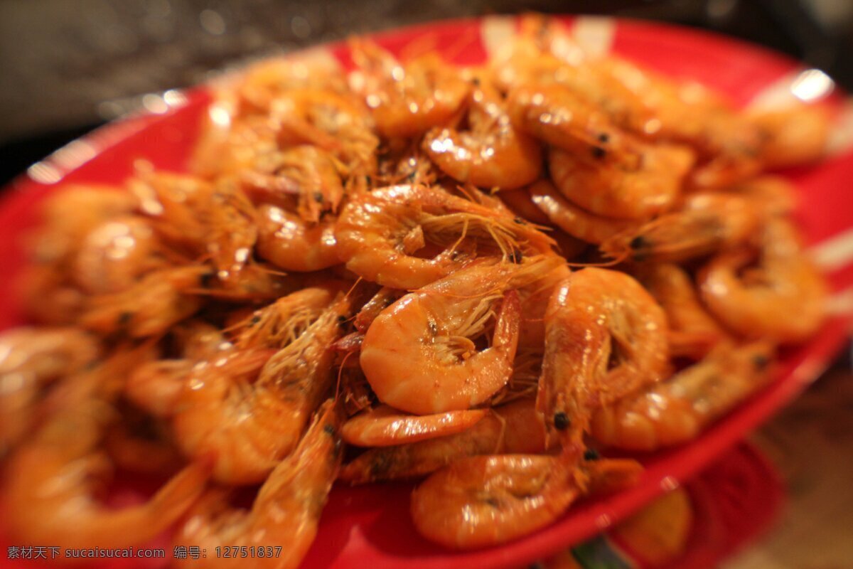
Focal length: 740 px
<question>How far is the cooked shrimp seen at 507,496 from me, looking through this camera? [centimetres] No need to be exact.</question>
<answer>25</answer>
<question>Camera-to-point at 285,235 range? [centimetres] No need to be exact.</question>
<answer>28</answer>
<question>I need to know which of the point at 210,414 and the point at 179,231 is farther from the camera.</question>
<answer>point at 179,231</answer>
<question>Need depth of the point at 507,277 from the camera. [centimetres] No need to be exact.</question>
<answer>24</answer>
